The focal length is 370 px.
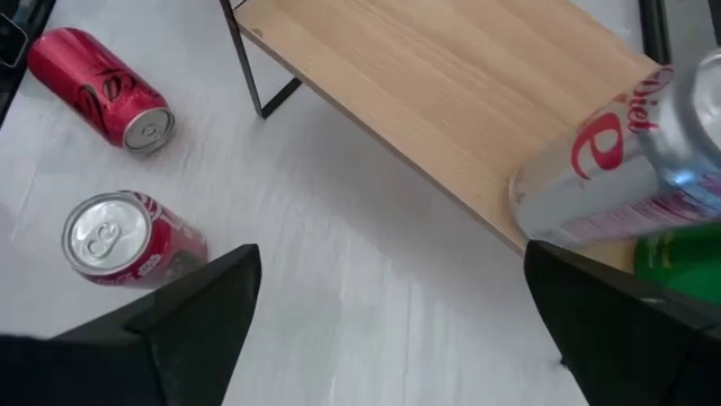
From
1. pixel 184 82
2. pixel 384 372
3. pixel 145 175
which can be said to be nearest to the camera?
pixel 384 372

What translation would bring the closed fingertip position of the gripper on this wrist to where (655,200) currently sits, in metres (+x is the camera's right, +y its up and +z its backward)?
(0.106, 0.020, -0.035)

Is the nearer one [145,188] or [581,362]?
[581,362]

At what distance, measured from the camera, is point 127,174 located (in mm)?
367

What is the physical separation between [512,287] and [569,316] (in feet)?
1.019

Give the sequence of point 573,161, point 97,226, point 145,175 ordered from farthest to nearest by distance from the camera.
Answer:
point 145,175, point 97,226, point 573,161

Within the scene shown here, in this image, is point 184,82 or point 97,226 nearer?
point 97,226

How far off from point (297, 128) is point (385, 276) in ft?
0.604

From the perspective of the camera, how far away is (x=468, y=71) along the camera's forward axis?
266 mm

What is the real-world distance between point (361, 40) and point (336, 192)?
6.43 inches

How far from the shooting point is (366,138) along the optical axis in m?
0.405

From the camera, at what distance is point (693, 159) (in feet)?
0.414

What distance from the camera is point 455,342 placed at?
0.356 m

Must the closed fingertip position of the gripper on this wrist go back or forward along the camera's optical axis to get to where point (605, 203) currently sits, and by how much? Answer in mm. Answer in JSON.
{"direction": "forward", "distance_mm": 55}

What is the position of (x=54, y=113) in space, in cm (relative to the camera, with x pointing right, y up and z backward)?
(-31.7, 9.4, -37.6)

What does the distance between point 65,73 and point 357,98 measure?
10.62 inches

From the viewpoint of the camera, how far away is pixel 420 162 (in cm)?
24.3

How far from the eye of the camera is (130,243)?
0.235m

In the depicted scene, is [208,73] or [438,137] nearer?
[438,137]

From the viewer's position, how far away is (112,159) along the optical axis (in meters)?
0.370

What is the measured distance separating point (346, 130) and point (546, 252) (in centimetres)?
32.5

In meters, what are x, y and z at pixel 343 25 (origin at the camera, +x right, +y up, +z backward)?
(-0.013, 0.129, -0.265)

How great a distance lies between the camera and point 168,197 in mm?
366

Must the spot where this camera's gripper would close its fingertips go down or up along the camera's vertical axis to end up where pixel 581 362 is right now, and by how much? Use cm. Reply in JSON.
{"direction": "down", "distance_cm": 1.9}

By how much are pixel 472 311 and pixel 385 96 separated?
0.768 feet

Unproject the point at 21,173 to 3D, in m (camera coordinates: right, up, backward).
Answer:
(-0.333, 0.030, -0.357)

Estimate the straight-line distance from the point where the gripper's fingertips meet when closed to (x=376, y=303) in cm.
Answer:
26.2
